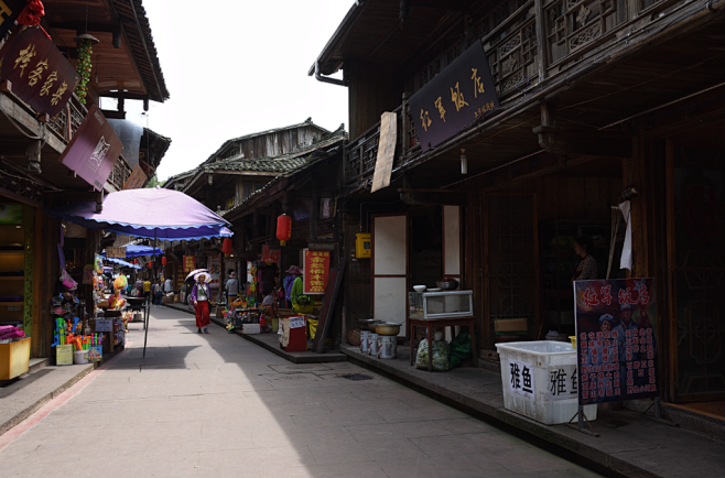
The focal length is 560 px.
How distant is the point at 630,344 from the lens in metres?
5.82

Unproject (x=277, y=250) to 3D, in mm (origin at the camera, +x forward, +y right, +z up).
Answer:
(18203, -2775, -376)

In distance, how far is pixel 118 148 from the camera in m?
11.0

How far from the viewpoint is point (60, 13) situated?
34.9 ft

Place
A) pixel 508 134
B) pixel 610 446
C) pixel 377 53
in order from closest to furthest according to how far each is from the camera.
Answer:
pixel 610 446, pixel 508 134, pixel 377 53

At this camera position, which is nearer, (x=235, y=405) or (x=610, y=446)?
(x=610, y=446)

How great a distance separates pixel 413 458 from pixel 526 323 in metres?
4.87

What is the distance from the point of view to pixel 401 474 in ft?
16.9

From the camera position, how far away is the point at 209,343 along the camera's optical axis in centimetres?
1622

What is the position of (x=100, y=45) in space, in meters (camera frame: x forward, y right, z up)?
(12.20, -5.70, 4.21)

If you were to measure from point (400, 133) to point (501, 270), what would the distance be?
120 inches

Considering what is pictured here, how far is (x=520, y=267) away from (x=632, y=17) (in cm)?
584

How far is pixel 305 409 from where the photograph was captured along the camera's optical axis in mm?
7727

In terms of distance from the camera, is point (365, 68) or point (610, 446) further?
point (365, 68)

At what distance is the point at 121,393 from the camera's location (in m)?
8.87

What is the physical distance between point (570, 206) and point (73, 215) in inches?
381

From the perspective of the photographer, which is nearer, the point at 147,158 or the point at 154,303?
the point at 147,158

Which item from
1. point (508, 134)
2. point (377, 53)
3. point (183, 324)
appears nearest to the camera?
point (508, 134)

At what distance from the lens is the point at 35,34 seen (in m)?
6.34

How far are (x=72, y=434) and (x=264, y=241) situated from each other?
14.1 metres

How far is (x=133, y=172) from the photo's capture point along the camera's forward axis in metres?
15.5

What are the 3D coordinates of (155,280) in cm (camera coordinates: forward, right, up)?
(4634, -1709, -342)

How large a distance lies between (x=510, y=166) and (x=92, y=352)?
8854 millimetres
